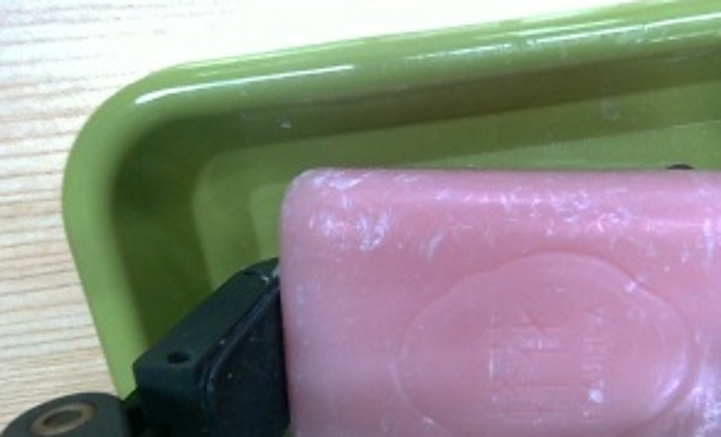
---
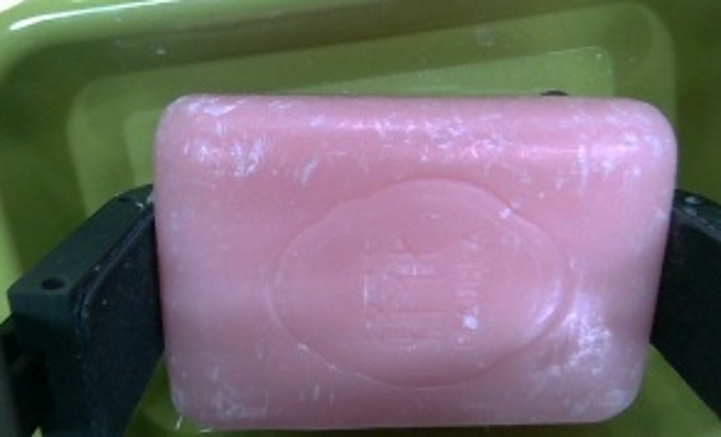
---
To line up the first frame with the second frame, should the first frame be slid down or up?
Up

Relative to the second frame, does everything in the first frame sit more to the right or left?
Right

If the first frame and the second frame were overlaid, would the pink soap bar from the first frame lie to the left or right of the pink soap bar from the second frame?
Right

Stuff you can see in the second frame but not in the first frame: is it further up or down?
Down

